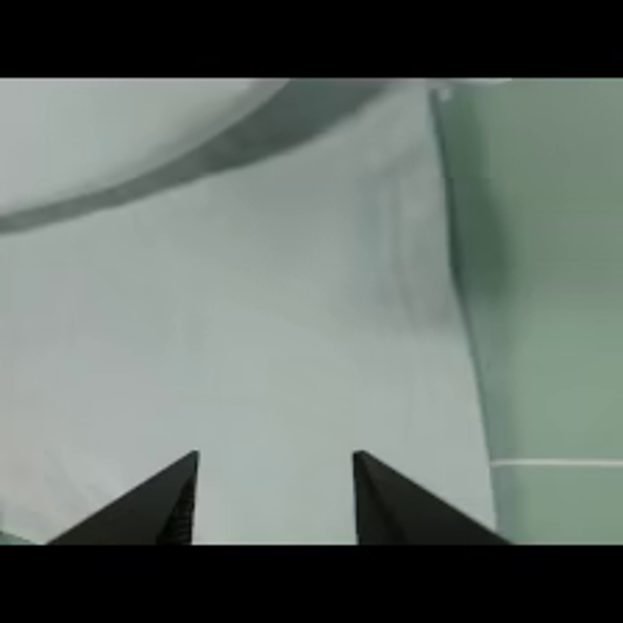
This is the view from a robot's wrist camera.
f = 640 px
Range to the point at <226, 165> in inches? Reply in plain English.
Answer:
The point at <226, 165> lies at roughly 9.2 inches from the camera.
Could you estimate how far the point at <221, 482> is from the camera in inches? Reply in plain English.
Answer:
In this image, the depth of the point at <221, 482> is roughly 11.9 inches.
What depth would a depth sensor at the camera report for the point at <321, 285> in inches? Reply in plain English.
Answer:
From the viewpoint of this photo, the point at <321, 285> is 9.0 inches away.
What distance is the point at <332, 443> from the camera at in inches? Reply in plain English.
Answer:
The z-distance from the camera to the point at <332, 443> is 10.0 inches.
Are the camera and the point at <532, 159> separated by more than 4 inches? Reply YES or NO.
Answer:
YES
